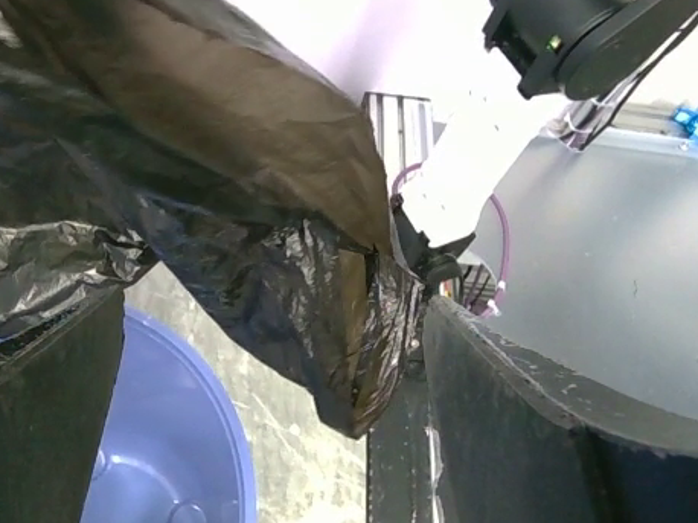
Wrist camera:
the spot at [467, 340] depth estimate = 11.3 centimeters
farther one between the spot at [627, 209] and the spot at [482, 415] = The spot at [627, 209]
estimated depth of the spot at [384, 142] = 80.9 centimeters
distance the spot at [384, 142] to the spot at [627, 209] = 33.6 centimeters
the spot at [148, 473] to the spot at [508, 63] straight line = 47.3 centimeters
